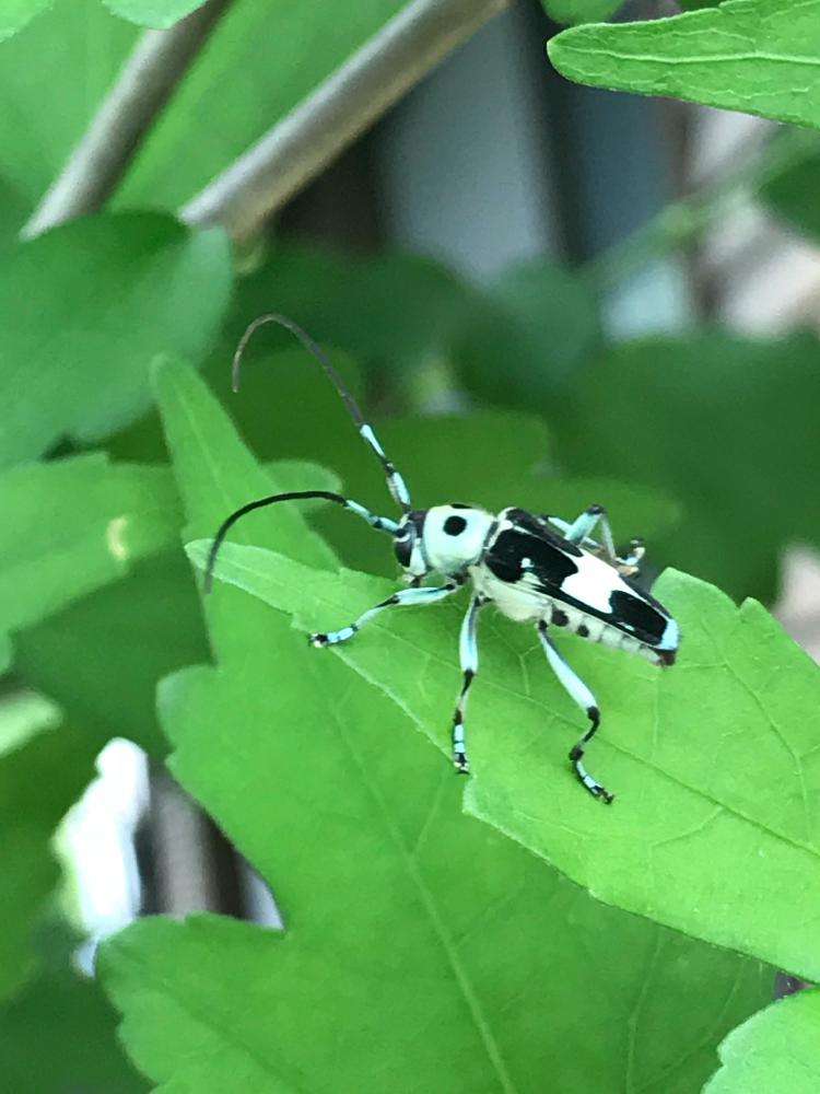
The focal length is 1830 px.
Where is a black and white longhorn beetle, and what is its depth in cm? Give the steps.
Pixel: (498, 573)
Edges: (235, 390), (665, 665)
Apparent size = √((665 - 235)² + (665 - 390)²) = 510 px
Physical size ≈ 2.5 cm
Depth = focal length · physical size / apparent size = 1830 · 2.5 / 510 = 9.0 cm
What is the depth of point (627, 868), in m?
0.070
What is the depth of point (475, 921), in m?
0.081
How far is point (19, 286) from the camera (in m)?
0.092
